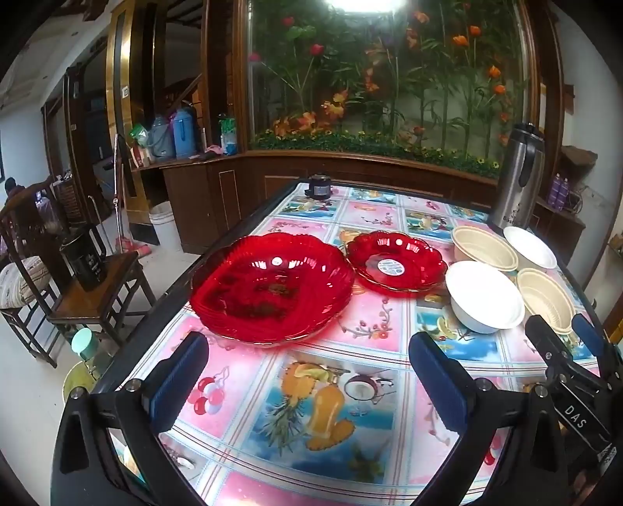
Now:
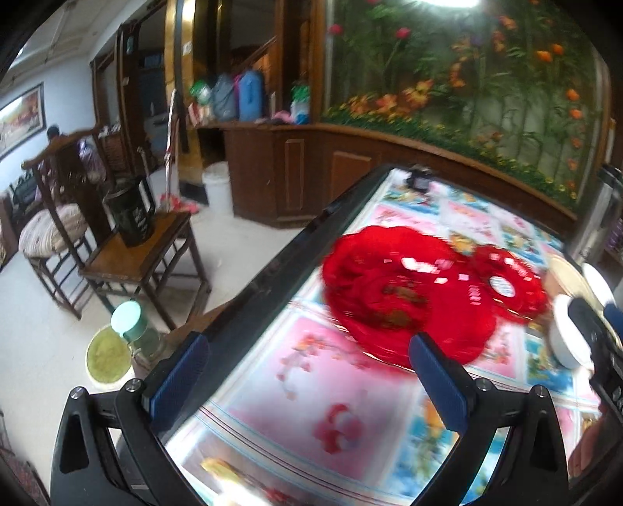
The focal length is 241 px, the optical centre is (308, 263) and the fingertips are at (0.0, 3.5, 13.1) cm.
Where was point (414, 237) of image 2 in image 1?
[285, 239]
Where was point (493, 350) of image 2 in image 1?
[369, 327]
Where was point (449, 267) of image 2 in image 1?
[318, 260]
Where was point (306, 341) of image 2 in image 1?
[190, 333]
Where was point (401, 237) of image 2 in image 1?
[272, 241]
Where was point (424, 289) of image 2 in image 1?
[296, 282]
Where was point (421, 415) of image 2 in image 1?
[279, 386]
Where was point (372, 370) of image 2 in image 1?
[237, 351]
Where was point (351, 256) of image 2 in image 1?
[227, 265]
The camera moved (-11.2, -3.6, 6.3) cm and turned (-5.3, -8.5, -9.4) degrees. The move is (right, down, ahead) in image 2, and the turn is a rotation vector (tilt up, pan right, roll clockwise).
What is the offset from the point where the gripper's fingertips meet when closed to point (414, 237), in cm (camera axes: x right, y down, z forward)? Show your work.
In image 1: (285, 239)
Lens distortion: too large to triangulate
Estimated depth ~ 33.2 cm
Right of the camera ~ 15.7 cm
Down from the camera ~ -3.9 cm
From the fingertips = (right, down, depth) - fingertips = (15.7, -3.9, 33.2) - (0.0, 3.5, 13.1) = (15.7, -7.4, 20.1) cm
Would the fingertips close on that exact spot? no
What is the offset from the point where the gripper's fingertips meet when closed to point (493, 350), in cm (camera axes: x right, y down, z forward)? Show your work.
In image 1: (369, 327)
Lens distortion: too large to triangulate
Estimated depth ~ 20.6 cm
Right of the camera ~ 21.5 cm
Down from the camera ~ 10.2 cm
From the fingertips = (right, down, depth) - fingertips = (21.5, 10.2, 20.6) - (0.0, 3.5, 13.1) = (21.5, 6.7, 7.5) cm
Would the fingertips close on that exact spot? no
